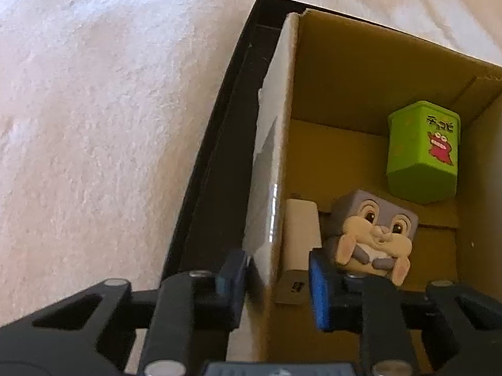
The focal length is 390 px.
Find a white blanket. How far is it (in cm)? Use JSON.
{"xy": [49, 77], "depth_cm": 25.8}
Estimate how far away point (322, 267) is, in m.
0.11
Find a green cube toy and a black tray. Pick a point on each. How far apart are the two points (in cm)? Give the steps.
Green cube toy: pixel (423, 150), depth ≈ 21.6 cm
Black tray: pixel (205, 150), depth ≈ 22.9 cm
Gap in the image plane ≈ 12.8 cm
Depth gap = 22.9 - 21.6 = 1.3 cm
Distance = √(gap in the image plane² + depth gap²) = √(12.8² + 1.3²) = 12.9 cm
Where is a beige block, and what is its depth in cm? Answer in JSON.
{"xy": [301, 233], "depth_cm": 18.9}
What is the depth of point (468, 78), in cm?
21.3
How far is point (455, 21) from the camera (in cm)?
40.3
